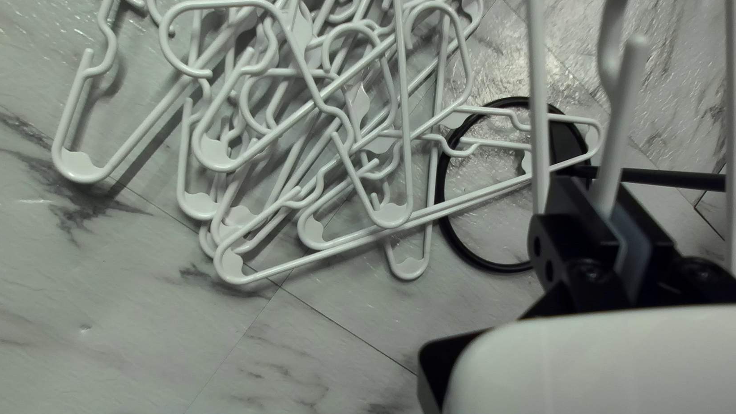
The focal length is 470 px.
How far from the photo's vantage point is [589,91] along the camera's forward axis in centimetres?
44.5

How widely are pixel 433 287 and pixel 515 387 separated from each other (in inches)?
14.54

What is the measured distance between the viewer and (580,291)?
0.334 feet

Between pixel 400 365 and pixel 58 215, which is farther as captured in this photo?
pixel 400 365

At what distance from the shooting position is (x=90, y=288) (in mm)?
361

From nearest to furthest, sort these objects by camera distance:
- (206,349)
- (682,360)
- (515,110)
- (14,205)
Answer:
(682,360) → (14,205) → (206,349) → (515,110)

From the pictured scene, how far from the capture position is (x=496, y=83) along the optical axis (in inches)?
16.56

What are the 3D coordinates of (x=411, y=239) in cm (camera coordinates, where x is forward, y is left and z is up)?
(41.8, -3.9, -2.9)

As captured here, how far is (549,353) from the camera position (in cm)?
7.0

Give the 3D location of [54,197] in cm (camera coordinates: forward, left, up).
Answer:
(34.7, 22.3, 0.7)

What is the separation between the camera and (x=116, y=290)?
366mm

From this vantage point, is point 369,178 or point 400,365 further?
point 400,365

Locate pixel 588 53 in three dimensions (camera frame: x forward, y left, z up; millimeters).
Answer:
(439, -206, 143)

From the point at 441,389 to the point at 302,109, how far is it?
303 millimetres

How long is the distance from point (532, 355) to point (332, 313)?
1.154 feet

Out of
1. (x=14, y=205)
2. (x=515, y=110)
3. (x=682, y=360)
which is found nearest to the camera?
(x=682, y=360)

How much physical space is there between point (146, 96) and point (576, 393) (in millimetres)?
359

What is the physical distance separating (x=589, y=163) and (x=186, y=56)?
36.3cm

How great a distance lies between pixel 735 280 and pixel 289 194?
315mm

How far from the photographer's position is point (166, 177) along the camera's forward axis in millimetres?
363

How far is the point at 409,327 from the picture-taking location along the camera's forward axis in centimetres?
42.9

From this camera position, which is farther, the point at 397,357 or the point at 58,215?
the point at 397,357

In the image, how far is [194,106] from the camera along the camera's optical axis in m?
0.358
